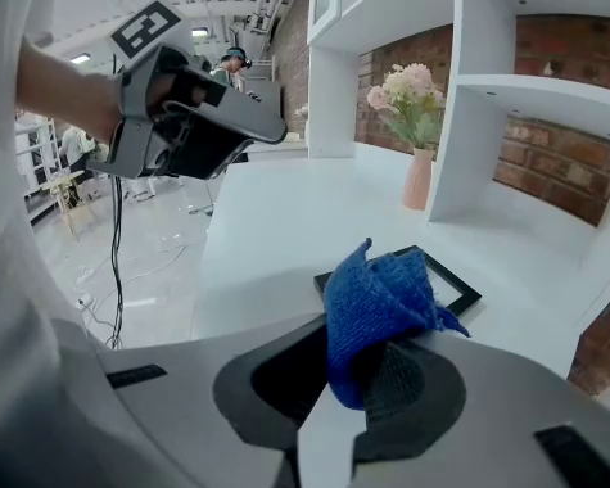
Along the camera's viewing axis, the nubby blue cloth at pixel (374, 302) is 7.4 cm out.
Along the camera's viewing axis, the spot at (400, 158) is 60.1 cm out.
Along the camera's viewing axis, the spot at (519, 147) is 26.9 cm out.
Along the camera's viewing axis, the spot at (285, 289) is 22.1 cm out.
Along the camera's viewing axis, the spot at (276, 235) is 31.9 cm out.
